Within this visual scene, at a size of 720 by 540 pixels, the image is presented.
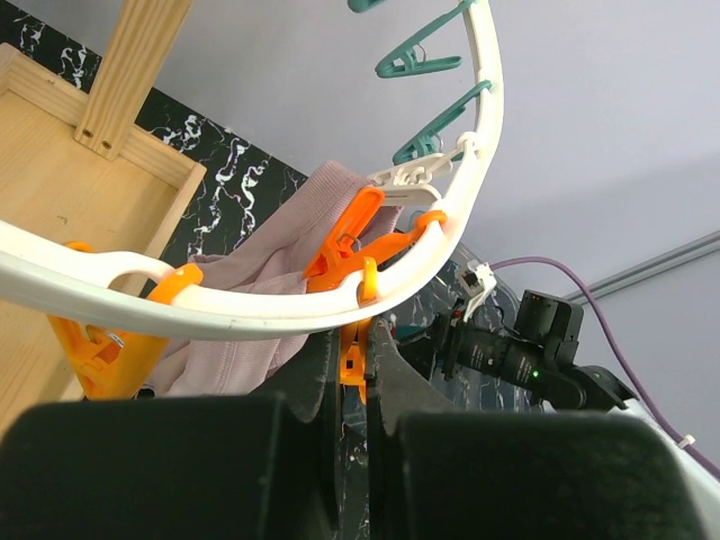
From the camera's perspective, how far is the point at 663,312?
88.6 cm

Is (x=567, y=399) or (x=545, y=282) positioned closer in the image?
(x=567, y=399)

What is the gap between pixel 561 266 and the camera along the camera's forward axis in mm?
874

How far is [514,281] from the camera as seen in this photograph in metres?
1.020

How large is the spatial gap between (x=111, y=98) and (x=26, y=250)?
0.474 meters

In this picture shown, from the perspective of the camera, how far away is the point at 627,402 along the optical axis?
44.4 cm

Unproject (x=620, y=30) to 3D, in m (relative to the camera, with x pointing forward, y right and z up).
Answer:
(0.542, 0.323, 0.304)

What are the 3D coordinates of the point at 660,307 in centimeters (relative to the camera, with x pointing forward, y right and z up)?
(89.2, 61.5, -6.9)

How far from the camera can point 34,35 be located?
1.793 ft

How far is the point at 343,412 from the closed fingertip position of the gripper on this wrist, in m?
0.465

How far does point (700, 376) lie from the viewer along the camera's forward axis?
0.793 meters

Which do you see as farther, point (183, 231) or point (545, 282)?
point (545, 282)

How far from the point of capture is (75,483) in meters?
0.031

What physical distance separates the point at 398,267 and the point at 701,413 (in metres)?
0.896

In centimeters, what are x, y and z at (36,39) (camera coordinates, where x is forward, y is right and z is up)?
(54.7, -40.9, 29.5)

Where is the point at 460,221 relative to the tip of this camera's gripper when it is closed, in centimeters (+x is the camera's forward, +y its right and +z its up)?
(2.6, 4.1, 4.0)

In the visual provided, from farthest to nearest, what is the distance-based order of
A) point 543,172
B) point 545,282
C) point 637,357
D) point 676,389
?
point 545,282 > point 637,357 > point 676,389 > point 543,172

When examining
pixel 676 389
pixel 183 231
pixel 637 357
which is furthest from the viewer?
pixel 637 357

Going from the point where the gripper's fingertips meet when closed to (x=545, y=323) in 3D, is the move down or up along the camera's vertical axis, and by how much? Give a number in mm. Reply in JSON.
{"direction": "down", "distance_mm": 38}

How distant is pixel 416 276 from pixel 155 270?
80 millimetres

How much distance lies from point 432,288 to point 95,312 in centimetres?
79.7

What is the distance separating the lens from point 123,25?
399mm

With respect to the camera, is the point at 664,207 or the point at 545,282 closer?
the point at 664,207

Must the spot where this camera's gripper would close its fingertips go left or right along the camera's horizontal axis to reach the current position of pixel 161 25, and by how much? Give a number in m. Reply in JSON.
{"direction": "left", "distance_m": 0.181}

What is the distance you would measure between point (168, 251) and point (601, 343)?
2.945ft

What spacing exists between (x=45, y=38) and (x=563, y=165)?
0.767 meters

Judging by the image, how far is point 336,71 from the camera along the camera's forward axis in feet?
1.974
